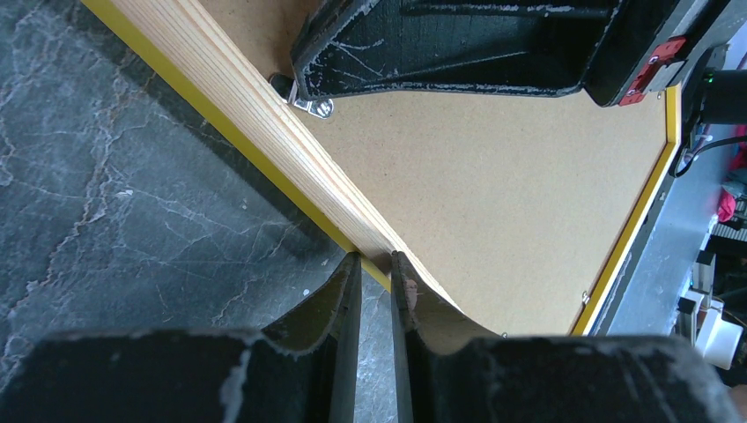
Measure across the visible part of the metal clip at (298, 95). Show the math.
True size ≈ 2.4 cm
Opposite edges: (269, 80), (332, 114)
Size in the image = sqrt((332 - 269)^2 + (114 - 80)^2) = 72 px
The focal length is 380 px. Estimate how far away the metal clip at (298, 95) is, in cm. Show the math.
Distance from the camera = focal length * true size / size in the image = 380 * 2.4 / 72 = 12.7 cm
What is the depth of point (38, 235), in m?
0.093
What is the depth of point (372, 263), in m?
0.150
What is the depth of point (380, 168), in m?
0.154
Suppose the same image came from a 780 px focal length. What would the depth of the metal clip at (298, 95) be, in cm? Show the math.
Distance from the camera = focal length * true size / size in the image = 780 * 2.4 / 72 = 26.0 cm
